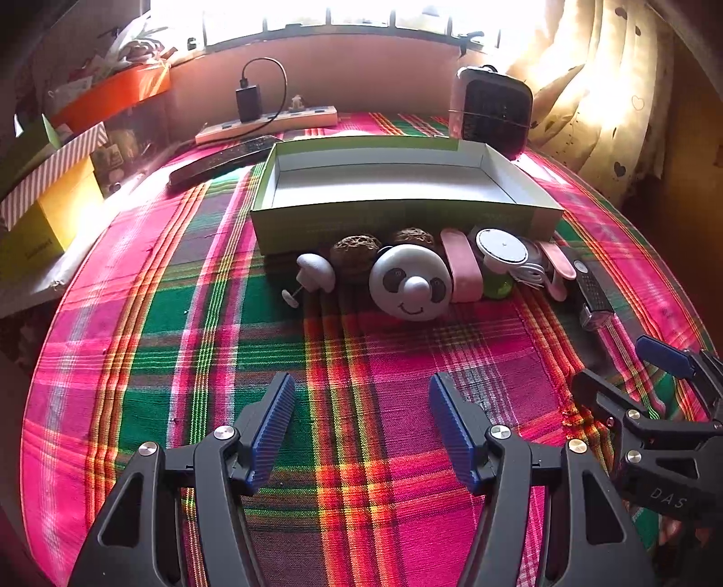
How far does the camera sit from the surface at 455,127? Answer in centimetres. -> Roughly 30.7 cm.
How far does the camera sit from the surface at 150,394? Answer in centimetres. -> Roughly 11.5 cm.
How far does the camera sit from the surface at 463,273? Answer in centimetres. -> Roughly 14.5 cm.
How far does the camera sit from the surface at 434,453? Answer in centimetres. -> Roughly 10.6 cm.
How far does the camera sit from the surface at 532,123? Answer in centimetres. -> Roughly 47.3 cm.
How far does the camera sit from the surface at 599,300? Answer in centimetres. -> Roughly 13.4 cm.
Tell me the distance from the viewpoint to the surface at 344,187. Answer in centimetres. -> Looks like 24.1 cm.
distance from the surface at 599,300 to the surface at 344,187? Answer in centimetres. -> Just about 23.0 cm.
